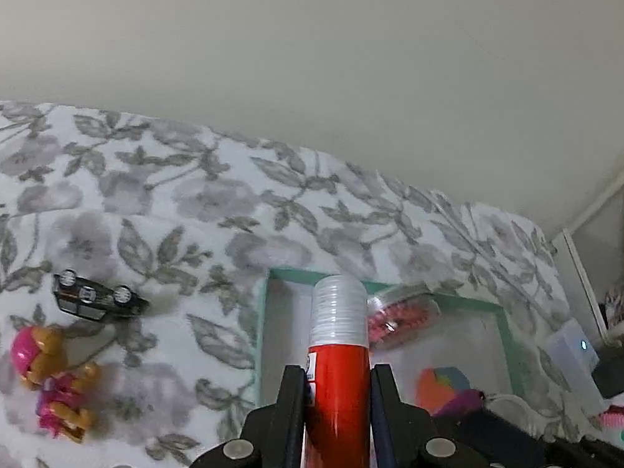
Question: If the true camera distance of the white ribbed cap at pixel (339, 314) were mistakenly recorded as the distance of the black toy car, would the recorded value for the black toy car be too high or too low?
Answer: too low

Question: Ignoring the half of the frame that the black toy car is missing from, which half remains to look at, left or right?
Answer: left

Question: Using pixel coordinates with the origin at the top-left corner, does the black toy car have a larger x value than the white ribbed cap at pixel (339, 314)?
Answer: no

